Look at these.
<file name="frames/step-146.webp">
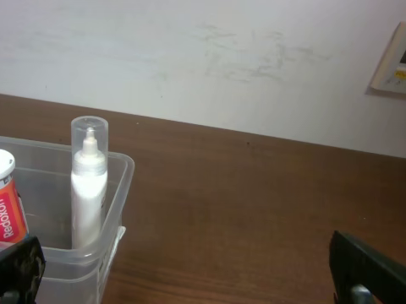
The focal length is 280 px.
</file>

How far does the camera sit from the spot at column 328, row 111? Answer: 62.0 centimetres.
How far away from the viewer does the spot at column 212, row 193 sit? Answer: 41.8 centimetres.
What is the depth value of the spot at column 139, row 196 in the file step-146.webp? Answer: 38.1 centimetres.
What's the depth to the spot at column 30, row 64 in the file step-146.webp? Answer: 56.5 centimetres.
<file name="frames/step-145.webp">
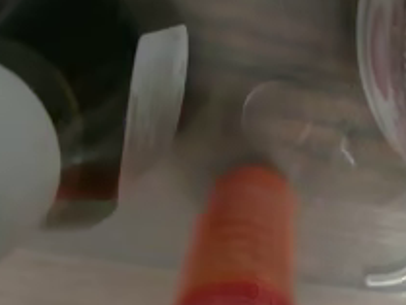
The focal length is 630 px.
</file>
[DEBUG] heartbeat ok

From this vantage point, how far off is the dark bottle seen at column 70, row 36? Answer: 11.4 centimetres.
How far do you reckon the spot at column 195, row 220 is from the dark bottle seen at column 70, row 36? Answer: 9.8 centimetres.
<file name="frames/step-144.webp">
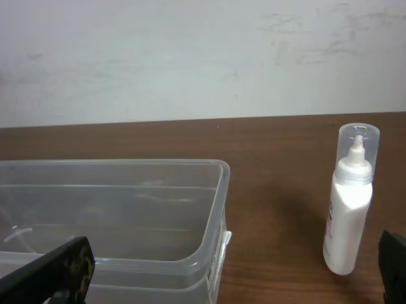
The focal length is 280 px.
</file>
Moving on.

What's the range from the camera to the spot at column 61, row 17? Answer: 59.3 centimetres.
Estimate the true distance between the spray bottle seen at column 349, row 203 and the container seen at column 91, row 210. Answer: 29.0 centimetres.
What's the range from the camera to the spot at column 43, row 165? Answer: 33.0 centimetres.
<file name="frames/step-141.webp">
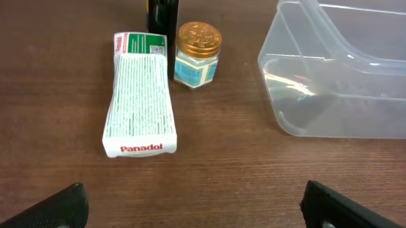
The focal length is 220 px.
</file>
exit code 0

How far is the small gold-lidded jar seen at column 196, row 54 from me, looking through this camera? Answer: 18.8 centimetres.
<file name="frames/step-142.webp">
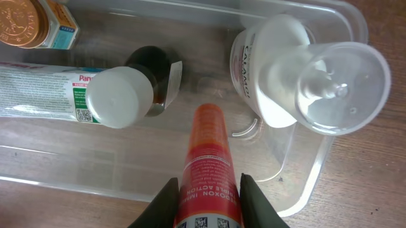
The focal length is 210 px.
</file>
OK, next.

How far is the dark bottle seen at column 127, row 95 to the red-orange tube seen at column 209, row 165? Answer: 5.1 centimetres.
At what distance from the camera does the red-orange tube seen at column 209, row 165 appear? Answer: 8.9 centimetres.
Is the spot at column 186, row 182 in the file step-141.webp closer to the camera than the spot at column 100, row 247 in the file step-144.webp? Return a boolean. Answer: True
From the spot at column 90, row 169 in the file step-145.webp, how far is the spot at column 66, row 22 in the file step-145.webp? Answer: 2.7 centimetres.
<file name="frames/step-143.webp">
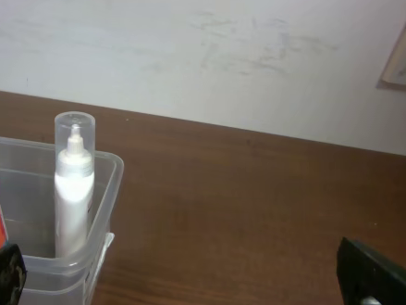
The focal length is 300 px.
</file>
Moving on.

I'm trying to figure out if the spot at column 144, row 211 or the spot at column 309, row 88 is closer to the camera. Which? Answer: The spot at column 144, row 211.
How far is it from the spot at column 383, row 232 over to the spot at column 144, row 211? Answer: 31.8 centimetres.
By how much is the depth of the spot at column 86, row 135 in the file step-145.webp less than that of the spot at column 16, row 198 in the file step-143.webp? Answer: 18.0 centimetres.
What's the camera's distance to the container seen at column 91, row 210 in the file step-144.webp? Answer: 34.8 centimetres.
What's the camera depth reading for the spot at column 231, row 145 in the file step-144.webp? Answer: 51.8 centimetres.
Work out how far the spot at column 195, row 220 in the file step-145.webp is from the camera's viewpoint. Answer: 20.0 centimetres.
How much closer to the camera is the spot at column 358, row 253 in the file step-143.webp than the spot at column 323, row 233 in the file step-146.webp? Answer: 30.2 centimetres.
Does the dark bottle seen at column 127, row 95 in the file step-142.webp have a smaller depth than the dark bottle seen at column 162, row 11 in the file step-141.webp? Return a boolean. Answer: True
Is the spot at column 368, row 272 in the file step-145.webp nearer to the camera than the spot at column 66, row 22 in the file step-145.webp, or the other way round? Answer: The spot at column 66, row 22 in the file step-145.webp.
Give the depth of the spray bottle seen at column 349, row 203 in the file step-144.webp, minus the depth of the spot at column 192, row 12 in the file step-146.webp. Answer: -31.0 centimetres.
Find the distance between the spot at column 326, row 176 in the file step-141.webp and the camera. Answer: 19.3 centimetres.
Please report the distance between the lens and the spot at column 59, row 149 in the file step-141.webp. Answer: 16.7 centimetres.
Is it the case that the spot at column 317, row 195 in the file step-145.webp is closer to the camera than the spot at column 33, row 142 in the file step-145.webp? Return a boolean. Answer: False
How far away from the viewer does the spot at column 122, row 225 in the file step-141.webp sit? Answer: 14.6 centimetres.
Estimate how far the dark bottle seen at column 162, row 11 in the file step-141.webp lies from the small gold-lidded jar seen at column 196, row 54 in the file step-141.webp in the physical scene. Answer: 6.6 centimetres.
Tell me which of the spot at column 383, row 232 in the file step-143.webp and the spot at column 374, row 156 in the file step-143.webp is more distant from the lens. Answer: The spot at column 374, row 156 in the file step-143.webp.
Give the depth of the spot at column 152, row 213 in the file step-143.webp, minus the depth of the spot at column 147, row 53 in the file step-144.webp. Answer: -23.0 centimetres.
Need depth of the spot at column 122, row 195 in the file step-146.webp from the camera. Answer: 23.6 centimetres.
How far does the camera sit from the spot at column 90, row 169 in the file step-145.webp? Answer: 11.1 centimetres.
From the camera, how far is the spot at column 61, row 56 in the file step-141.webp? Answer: 22.1 centimetres.
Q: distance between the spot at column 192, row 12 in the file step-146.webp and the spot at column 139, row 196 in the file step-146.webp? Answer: 36.5 centimetres.
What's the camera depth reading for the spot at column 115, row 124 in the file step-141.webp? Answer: 15.2 centimetres.
